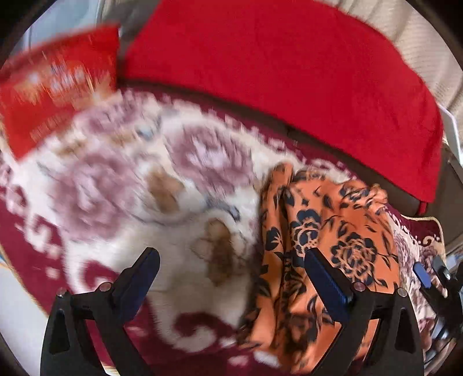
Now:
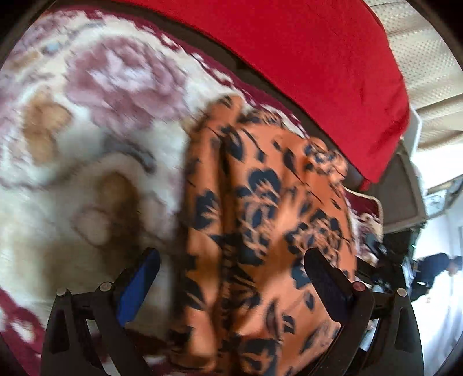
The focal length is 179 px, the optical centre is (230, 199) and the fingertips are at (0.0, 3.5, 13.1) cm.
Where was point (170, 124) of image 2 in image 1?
[246, 189]
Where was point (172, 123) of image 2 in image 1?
[248, 188]
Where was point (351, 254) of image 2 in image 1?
[389, 267]
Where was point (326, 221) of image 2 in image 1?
[361, 241]
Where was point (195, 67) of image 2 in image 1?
[254, 141]
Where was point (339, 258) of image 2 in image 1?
[373, 268]
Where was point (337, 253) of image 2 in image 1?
[372, 265]
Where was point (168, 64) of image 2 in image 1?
[235, 143]
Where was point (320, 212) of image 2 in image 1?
[354, 234]
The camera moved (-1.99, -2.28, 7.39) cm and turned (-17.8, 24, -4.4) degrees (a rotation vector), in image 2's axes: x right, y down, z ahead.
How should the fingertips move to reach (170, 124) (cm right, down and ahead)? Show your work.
Match in image 1: (246, 189)
Lens distortion: too large to triangulate
Depth by eye ~ 13.9 cm
Right of the camera ~ -5.2 cm
Down from the camera ~ -6.5 cm
From the fingertips = (right, down, depth) - fingertips = (-5.2, -6.5, 13.9) - (0.0, 3.5, 13.1) = (-5.2, -10.0, 0.8) cm
Between the fingers? no
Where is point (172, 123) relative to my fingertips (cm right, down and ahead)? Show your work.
Match in image 1: (248, 188)
Lens distortion: too large to triangulate
Depth by eye ~ 14.1 cm
Right of the camera ~ -5.0 cm
Down from the camera ~ -6.6 cm
From the fingertips = (right, down, depth) - fingertips = (-5.0, -6.6, 14.1) - (0.0, 3.5, 13.1) = (-5.0, -10.1, 1.0) cm
Between the fingers? no
